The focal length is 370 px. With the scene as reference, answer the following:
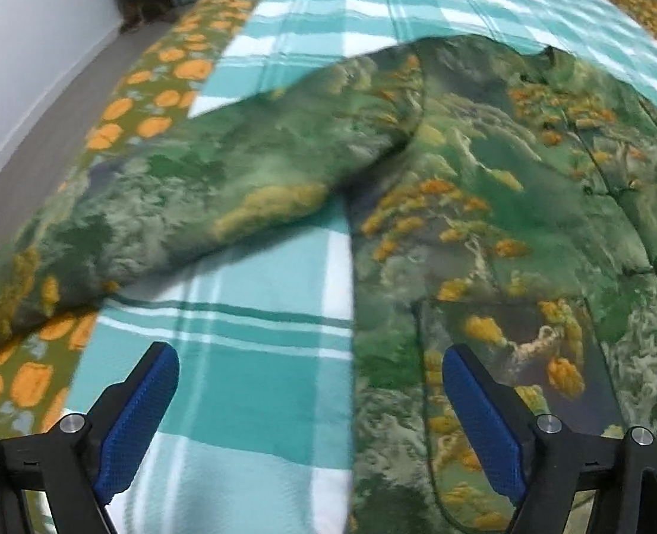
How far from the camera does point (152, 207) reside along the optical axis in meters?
0.259

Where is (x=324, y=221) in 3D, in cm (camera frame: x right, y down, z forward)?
(-0.3, -3.5, 28.2)

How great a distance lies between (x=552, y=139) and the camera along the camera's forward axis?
0.321 metres

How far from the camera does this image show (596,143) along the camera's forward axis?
0.316 m

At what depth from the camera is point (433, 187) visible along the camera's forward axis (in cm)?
28.1

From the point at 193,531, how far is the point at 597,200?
1.302ft

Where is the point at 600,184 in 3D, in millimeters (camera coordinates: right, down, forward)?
(276, -78, 288)

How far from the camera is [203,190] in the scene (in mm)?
262

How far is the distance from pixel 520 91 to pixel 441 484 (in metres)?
0.416

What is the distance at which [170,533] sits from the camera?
13.8 centimetres

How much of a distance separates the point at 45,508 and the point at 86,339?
0.126 meters

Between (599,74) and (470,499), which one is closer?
(470,499)

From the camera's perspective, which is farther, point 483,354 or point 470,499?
point 483,354

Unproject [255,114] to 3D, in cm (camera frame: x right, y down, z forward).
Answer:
(-6.8, -14.2, 31.6)

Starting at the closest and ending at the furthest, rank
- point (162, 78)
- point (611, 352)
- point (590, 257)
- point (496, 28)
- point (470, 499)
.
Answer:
point (470, 499), point (611, 352), point (590, 257), point (162, 78), point (496, 28)

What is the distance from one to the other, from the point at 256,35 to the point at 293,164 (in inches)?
13.12

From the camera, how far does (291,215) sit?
0.264 meters

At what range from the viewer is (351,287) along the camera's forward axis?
9.89 inches

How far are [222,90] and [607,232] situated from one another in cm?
42.6

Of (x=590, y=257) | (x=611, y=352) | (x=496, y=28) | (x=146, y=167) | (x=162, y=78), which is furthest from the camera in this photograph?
(x=496, y=28)

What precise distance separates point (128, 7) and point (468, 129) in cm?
241.7

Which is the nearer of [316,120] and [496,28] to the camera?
[316,120]

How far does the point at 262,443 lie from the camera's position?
0.626 feet
